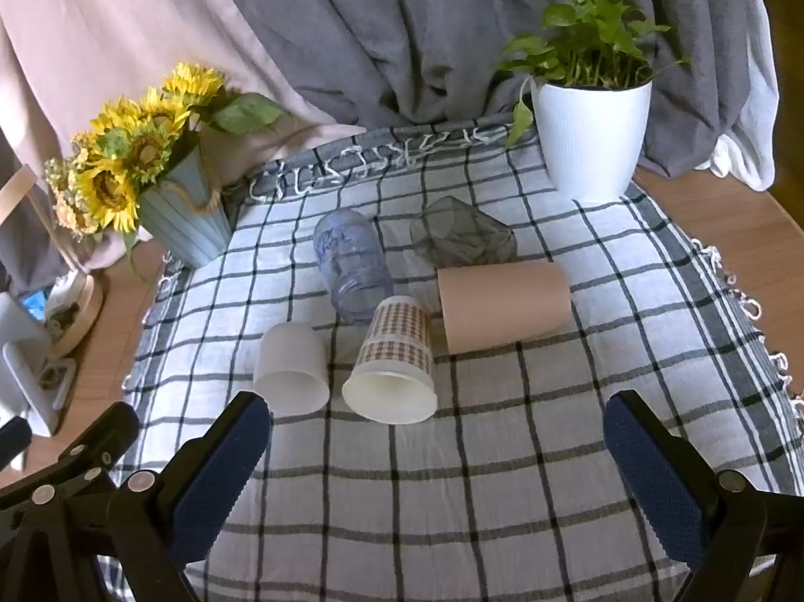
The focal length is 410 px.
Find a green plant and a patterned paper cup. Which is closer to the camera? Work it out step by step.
Green plant: at (589, 47), depth: about 36.4 cm
Patterned paper cup: at (391, 382), depth: about 30.0 cm
Comparison: 30.0 < 36.4
Answer: patterned paper cup
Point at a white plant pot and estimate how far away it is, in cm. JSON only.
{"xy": [589, 131], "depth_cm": 38.8}
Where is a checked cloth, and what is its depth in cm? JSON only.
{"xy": [487, 526], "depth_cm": 25.5}
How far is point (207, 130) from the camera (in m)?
0.505
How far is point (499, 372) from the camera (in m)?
0.342
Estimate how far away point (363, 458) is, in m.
0.310
